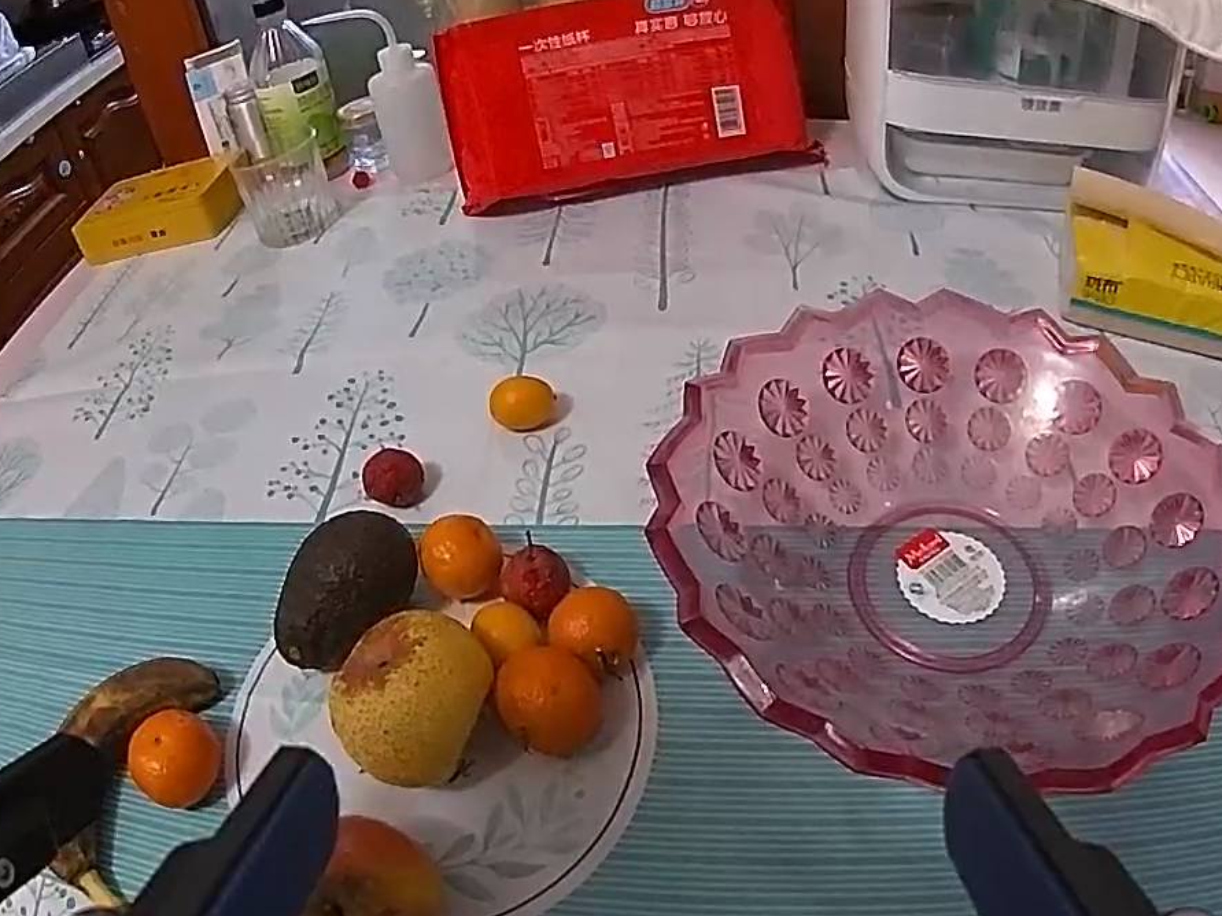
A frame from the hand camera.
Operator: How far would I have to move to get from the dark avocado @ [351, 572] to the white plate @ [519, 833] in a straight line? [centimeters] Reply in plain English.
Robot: Close to 13.5 cm.
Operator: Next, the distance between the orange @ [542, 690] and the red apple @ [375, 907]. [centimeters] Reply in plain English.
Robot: roughly 10.6 cm
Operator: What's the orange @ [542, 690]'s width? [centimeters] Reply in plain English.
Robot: My estimate is 4.5 cm.
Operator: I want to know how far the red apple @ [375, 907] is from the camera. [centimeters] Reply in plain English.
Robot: Around 25.7 cm.
